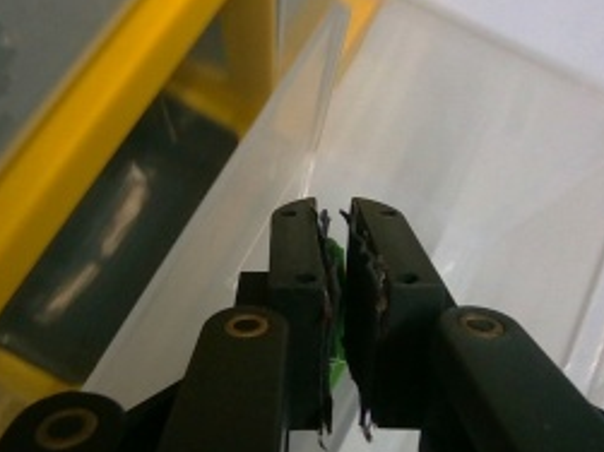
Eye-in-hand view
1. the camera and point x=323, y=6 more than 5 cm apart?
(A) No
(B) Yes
(B) Yes
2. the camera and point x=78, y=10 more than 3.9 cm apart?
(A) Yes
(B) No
(A) Yes
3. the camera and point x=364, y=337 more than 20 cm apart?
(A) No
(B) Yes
(A) No
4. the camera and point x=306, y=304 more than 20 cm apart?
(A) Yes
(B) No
(B) No
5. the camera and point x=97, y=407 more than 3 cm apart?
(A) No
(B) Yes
(B) Yes
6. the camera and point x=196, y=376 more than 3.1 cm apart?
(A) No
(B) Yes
(B) Yes
